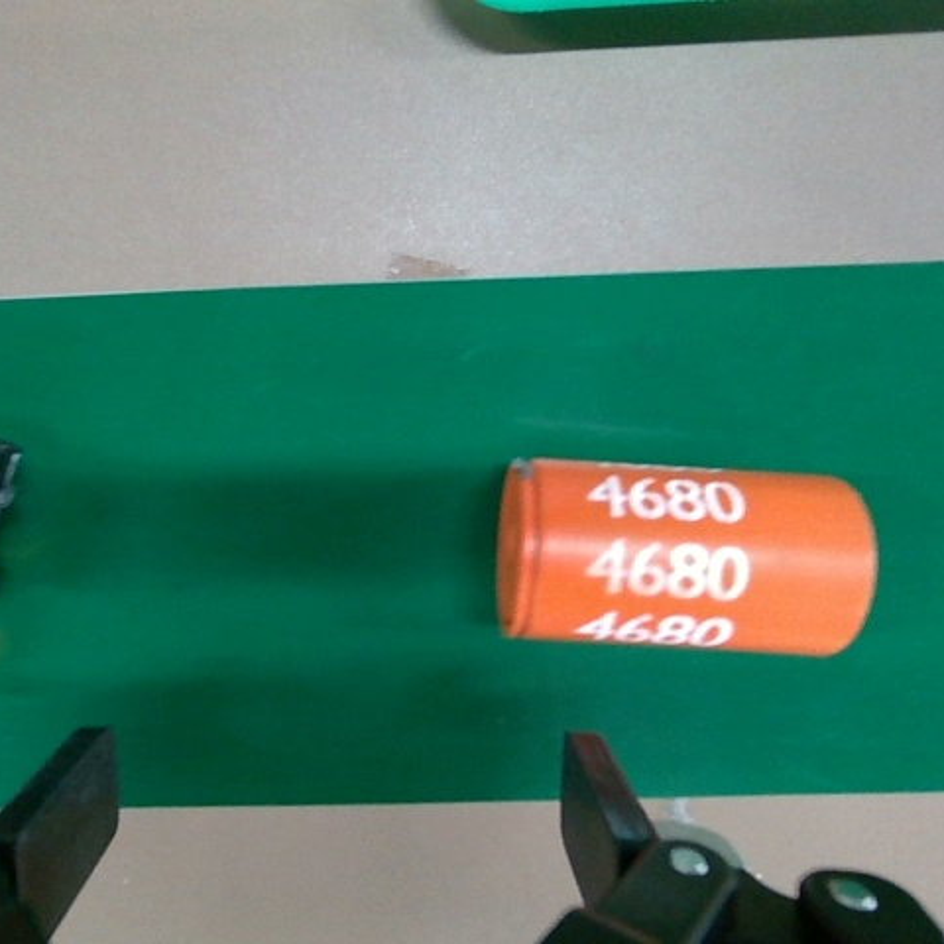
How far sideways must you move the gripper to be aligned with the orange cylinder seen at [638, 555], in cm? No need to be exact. Right: 7 cm
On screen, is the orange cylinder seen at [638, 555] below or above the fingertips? Above
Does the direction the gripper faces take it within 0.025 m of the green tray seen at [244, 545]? No
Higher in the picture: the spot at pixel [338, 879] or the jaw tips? The jaw tips
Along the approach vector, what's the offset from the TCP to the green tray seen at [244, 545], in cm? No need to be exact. Around 5 cm
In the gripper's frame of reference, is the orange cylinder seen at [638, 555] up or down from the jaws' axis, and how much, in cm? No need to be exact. Up: 4 cm
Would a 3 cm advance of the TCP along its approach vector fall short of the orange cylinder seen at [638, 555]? No
